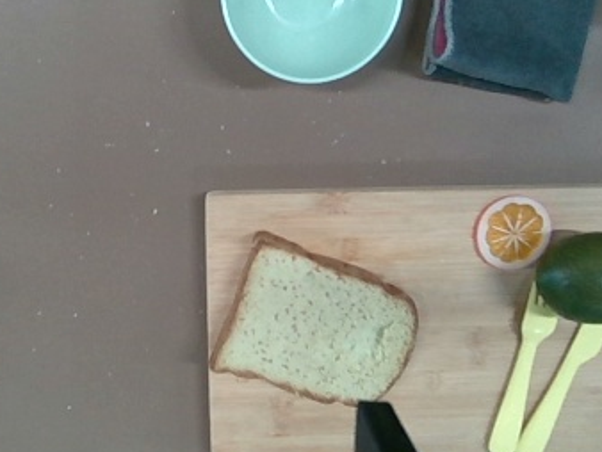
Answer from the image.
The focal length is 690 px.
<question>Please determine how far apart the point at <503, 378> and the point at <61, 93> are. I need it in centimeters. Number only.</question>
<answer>41.4</answer>
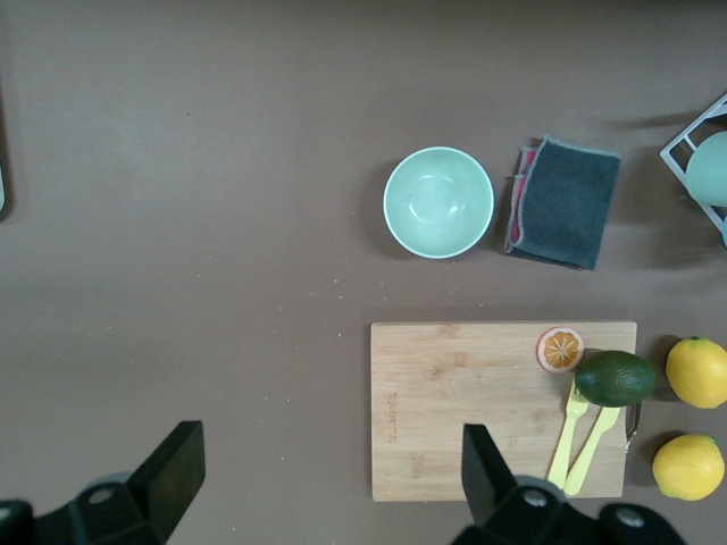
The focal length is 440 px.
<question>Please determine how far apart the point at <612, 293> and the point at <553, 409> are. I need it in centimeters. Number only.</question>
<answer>16.3</answer>
